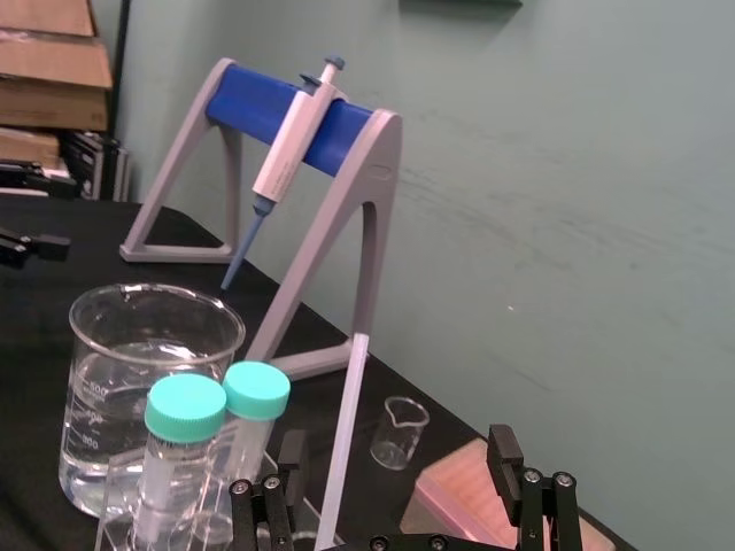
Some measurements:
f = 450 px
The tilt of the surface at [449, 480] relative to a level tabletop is 3°.
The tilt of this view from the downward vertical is 72°.
